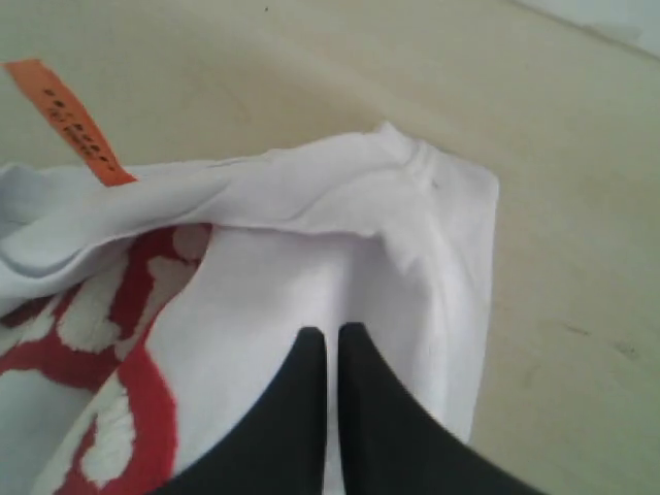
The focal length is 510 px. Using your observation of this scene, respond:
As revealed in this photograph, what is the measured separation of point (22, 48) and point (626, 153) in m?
0.319

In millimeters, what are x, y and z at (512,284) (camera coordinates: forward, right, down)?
(196, 70, 22)

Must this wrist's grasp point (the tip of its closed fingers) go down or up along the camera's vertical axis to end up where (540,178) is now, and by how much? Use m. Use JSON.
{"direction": "up", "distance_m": 0.053}

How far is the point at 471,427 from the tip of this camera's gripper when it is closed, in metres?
0.092

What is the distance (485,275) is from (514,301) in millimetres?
14

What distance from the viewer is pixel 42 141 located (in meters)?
0.277

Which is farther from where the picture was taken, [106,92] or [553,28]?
[106,92]

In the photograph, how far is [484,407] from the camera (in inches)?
7.38

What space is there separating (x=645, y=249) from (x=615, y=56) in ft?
0.265

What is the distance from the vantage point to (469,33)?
23.0 cm

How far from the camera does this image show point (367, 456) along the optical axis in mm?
67

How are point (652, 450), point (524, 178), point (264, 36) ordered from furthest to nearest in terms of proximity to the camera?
point (264, 36)
point (524, 178)
point (652, 450)

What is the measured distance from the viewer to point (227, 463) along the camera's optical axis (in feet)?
0.216

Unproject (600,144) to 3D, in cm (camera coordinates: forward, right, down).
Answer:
(20.2, 10.7, -3.2)

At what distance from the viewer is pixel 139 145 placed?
260mm

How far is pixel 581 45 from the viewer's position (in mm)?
214

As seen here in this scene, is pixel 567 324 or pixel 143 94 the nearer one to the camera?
pixel 567 324

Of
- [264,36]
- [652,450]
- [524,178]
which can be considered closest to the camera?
[652,450]

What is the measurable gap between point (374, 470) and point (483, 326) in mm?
140

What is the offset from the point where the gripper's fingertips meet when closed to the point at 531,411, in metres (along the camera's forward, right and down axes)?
(0.063, 0.071, 0.033)

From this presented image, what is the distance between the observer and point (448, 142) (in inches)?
8.61

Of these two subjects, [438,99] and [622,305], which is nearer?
[622,305]

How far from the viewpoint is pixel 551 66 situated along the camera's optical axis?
216mm

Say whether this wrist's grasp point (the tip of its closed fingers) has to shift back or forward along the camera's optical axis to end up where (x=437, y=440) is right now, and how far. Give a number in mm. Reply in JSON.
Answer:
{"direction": "back", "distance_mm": 48}

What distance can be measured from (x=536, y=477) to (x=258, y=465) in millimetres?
149

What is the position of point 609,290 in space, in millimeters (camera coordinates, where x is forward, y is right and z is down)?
(187, 103, 23)

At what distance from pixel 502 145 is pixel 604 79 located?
0.048 metres
